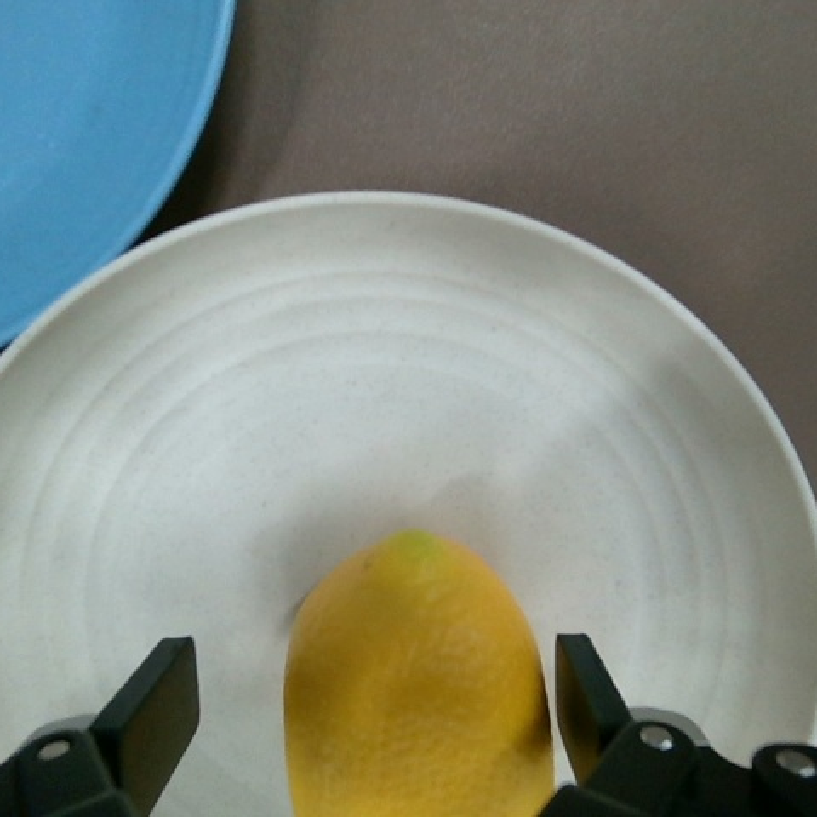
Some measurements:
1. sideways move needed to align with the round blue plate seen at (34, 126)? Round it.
left 9 cm
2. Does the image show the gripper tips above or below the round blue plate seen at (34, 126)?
below
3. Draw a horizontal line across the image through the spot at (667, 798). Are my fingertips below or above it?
above
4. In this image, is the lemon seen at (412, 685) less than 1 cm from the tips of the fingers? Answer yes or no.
no
